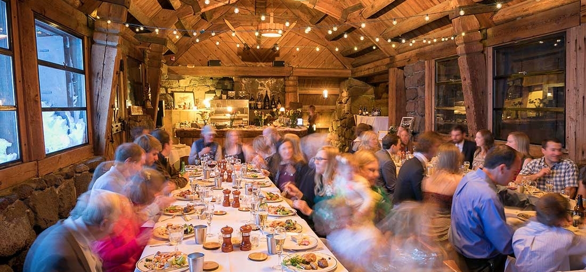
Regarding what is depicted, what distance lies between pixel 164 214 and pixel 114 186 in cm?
46

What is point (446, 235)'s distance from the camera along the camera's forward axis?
3.53 metres

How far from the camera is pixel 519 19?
6090 mm

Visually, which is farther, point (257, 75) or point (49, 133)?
point (257, 75)

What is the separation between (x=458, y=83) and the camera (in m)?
8.02

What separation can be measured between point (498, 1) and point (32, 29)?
6131 mm

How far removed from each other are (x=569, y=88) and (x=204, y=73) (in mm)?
9892

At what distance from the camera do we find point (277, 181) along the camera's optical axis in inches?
195

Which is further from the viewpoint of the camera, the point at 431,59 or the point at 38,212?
the point at 431,59

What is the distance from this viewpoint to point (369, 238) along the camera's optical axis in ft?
9.50

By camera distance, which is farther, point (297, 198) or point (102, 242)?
point (297, 198)

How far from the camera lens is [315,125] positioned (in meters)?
13.4

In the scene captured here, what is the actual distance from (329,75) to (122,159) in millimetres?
10924

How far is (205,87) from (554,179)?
1084cm

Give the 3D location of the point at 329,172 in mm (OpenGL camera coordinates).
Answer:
(327, -325, -3775)

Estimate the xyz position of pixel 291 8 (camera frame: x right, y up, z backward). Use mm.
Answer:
(-55, 3773, -12469)

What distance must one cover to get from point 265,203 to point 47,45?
348 centimetres

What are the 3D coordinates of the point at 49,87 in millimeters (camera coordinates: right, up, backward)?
(-2808, 558, -4848)

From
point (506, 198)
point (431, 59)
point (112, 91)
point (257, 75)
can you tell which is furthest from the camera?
point (257, 75)

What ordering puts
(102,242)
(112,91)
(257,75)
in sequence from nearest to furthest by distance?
(102,242), (112,91), (257,75)

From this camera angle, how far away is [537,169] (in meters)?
4.87

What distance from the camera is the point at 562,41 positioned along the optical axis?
18.1ft

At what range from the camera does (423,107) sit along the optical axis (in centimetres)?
932
